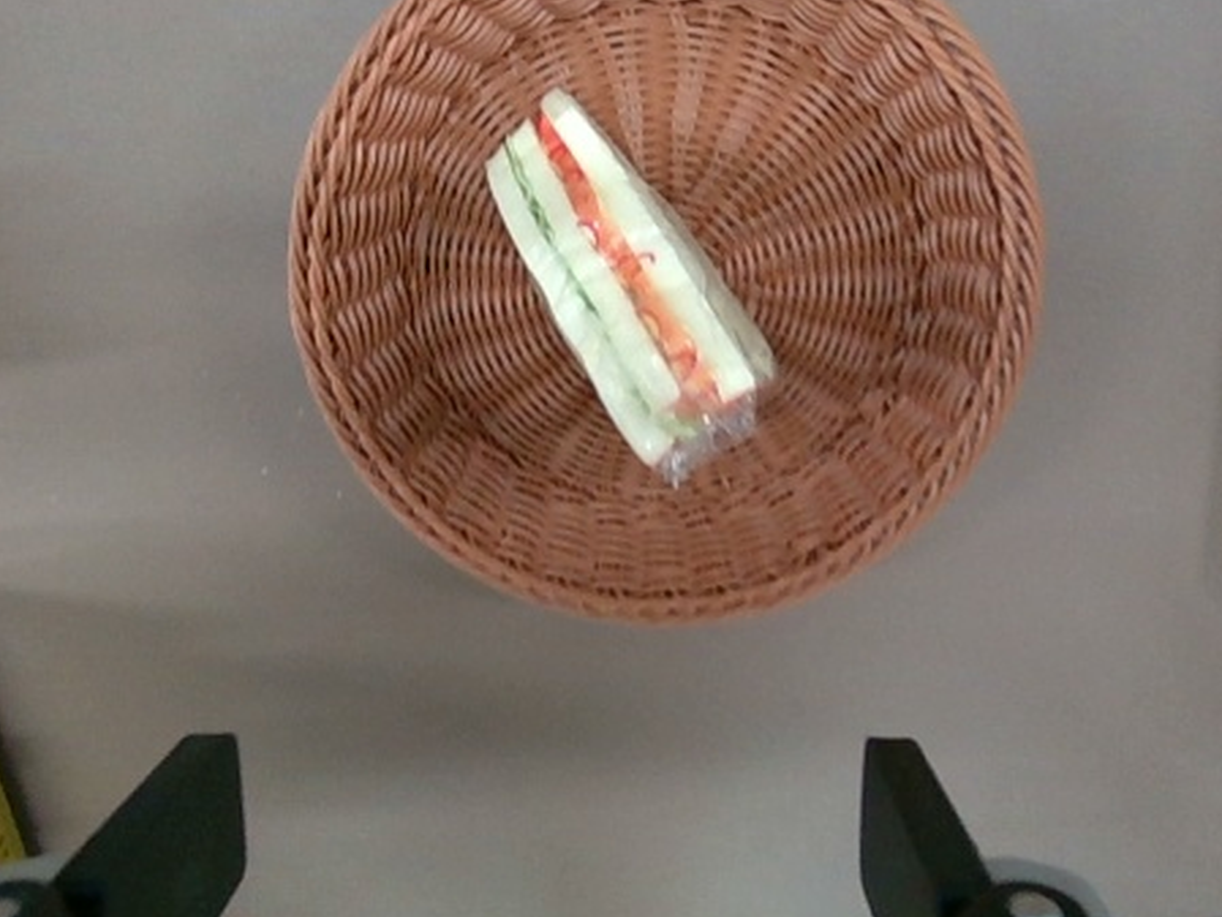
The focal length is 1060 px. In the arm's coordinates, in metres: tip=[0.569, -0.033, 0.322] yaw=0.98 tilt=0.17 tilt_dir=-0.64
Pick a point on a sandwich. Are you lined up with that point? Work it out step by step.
Sandwich: pixel (630, 278)
Going straight down, the gripper lands at: (603, 364)
Error right in the image ≈ 0.009 m
Error up in the image ≈ 0.026 m
Image right, in the arm's axes = (cos(yaw), sin(yaw)) = (cos(0.98), sin(0.98)) = (0.557, 0.830)
Image up, in the arm's axes = (-sin(yaw), cos(yaw)) = (-0.830, 0.557)
Move = error right * image right + error up * image up = 0.009 * (0.557, 0.830) + 0.026 * (-0.830, 0.557) = (-0.017, 0.022) m
New position = tip + move = (0.569, -0.033) + (-0.017, 0.022) = (0.552, -0.011) m
Length of the move = sqrt((-0.017)^2 + 0.022^2) = 0.028 m
Lined up (within 0.02 m)? 0.028 >= 0.02, so no
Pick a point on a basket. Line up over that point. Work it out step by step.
Basket: pixel (415, 453)
Going straight down, the gripper lands at: (603, 364)
Error right in the image ≈ -0.085 m
Error up in the image ≈ -0.060 m
Image right, in the arm's axes = (cos(yaw), sin(yaw)) = (cos(0.98), sin(0.98)) = (0.557, 0.830)
Image up, in the arm's axes = (-sin(yaw), cos(yaw)) = (-0.830, 0.557)
Move = error right * image right + error up * image up = -0.085 * (0.557, 0.830) + (-0.060) * (-0.830, 0.557) = (0.002, -0.104) m
New position = tip + move = (0.569, -0.033) + (0.002, -0.104) = (0.571, -0.137) m
Length of the move = sqrt(0.002^2 + (-0.104)^2) = 0.104 m
Lined up before moving (within 0.02 m)? 0.104 >= 0.02, so no
